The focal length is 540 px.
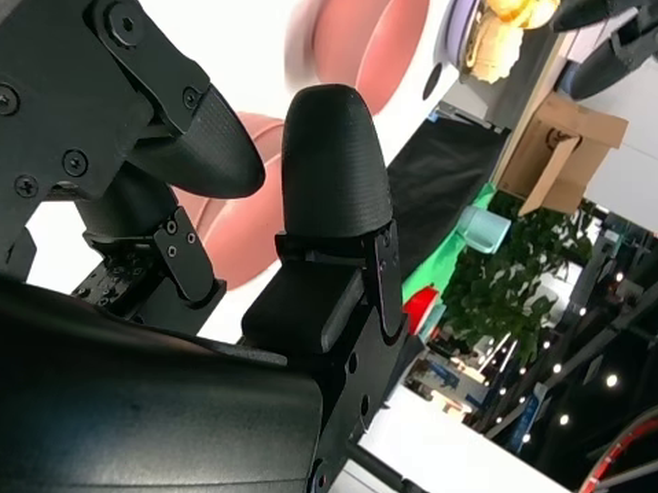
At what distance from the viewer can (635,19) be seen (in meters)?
0.26

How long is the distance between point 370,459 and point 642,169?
193.9 cm

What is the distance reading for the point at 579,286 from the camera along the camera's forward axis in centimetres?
465.9

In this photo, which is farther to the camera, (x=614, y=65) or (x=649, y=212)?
(x=649, y=212)

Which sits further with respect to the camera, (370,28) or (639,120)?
(639,120)

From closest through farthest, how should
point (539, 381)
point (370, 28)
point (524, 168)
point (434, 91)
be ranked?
point (370, 28) → point (434, 91) → point (524, 168) → point (539, 381)

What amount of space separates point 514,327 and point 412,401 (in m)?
2.09

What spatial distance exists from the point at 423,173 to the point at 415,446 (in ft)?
4.34

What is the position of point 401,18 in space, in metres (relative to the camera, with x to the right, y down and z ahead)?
(0.060, -0.187, 0.443)

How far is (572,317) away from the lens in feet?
15.51

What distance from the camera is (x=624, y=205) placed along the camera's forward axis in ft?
7.62

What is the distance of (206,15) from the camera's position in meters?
0.30

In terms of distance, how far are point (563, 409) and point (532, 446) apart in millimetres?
480

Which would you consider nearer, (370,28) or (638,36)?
(638,36)

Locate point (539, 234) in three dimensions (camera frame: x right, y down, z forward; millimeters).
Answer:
(1477, -86, 3779)

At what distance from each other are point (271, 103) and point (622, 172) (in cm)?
223.3

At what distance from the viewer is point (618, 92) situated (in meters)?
2.07

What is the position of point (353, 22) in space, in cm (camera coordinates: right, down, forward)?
(1.7, -15.6, 37.8)

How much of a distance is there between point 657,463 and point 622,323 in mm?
1162

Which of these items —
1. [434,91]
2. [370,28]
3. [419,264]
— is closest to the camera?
[370,28]

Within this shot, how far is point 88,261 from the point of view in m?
0.32

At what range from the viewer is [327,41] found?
396mm

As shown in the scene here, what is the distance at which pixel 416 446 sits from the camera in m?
2.04
